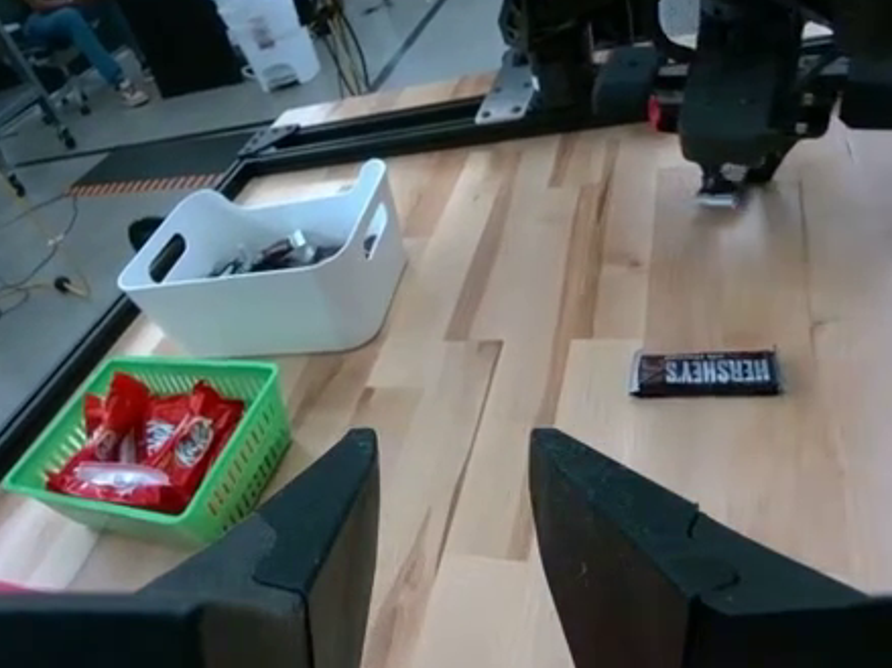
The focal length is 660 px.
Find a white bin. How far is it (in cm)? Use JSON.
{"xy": [305, 307], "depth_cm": 44.7}
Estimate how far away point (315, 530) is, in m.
0.07
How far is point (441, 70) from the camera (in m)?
3.20
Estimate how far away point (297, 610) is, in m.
0.06
